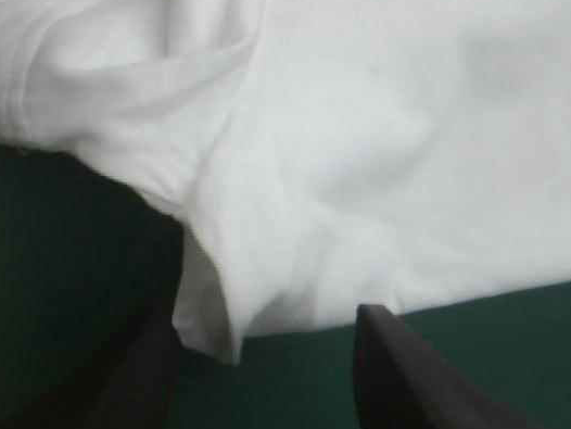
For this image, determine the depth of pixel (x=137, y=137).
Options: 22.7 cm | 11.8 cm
11.8 cm
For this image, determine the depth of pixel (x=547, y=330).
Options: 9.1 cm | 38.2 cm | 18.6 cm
18.6 cm
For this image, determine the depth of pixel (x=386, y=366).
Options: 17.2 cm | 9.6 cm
9.6 cm
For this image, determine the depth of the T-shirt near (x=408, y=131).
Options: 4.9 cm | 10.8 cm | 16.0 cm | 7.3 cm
16.0 cm
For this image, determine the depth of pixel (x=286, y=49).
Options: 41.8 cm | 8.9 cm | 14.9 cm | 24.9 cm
14.9 cm
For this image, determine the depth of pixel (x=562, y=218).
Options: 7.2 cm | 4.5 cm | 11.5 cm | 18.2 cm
18.2 cm
